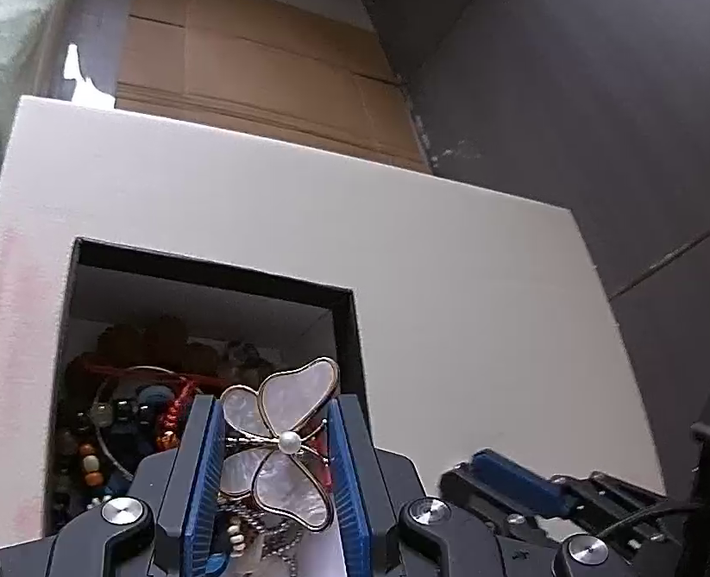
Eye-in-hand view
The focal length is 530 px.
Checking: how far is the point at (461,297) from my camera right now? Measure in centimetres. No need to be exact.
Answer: Estimated at 32 cm.
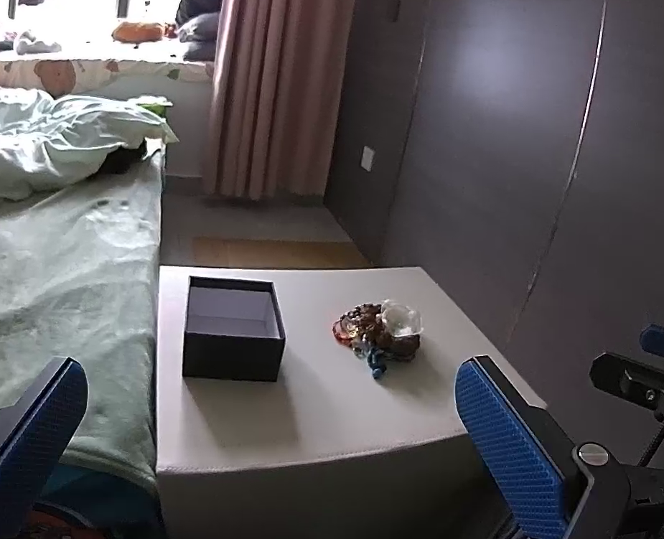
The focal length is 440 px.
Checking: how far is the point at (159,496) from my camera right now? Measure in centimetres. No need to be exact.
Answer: Estimated at 35 cm.
